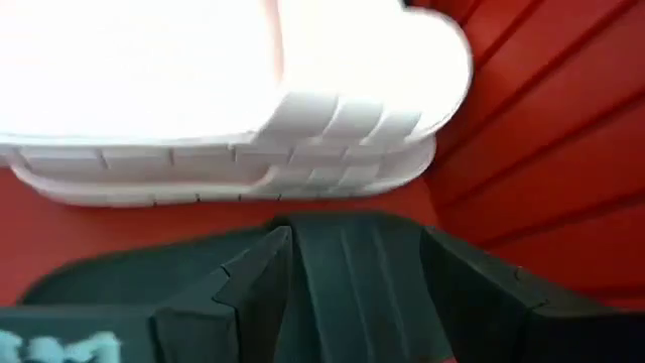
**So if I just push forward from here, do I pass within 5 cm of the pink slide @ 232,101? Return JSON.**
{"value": false}

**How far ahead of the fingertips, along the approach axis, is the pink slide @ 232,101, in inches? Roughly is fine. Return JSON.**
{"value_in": 2}

